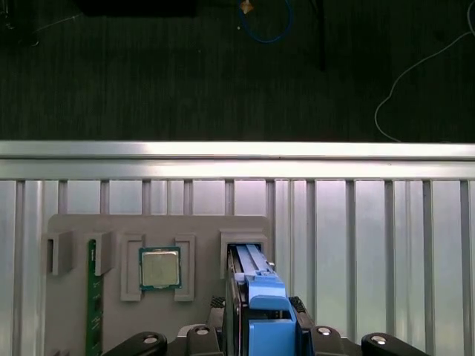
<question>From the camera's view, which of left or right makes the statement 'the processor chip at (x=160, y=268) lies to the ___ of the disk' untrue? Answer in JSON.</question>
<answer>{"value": "right"}</answer>
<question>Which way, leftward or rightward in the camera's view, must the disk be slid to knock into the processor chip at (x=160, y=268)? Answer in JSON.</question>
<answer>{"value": "leftward"}</answer>
